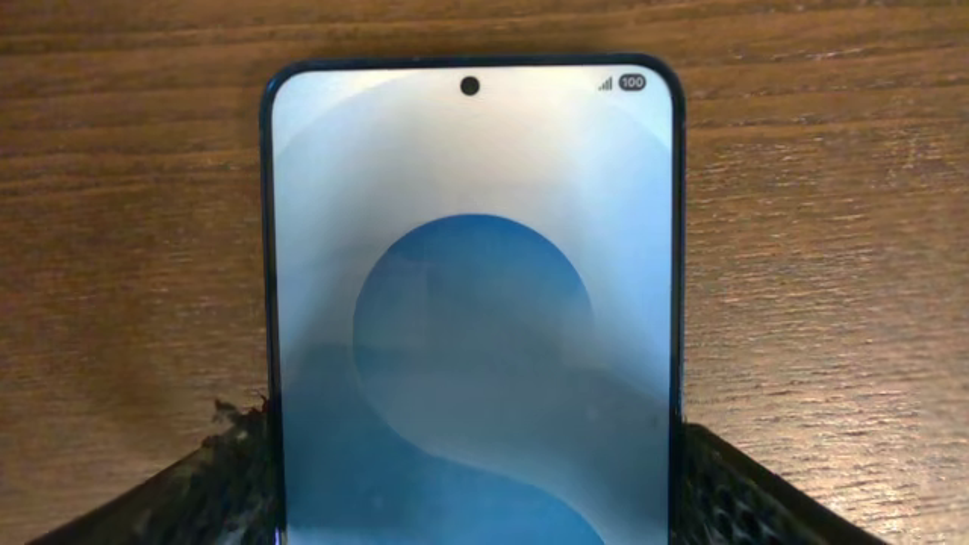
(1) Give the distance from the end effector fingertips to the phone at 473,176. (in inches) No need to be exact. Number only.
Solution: 2
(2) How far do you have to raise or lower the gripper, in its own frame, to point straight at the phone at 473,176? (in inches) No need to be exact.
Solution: up by 2
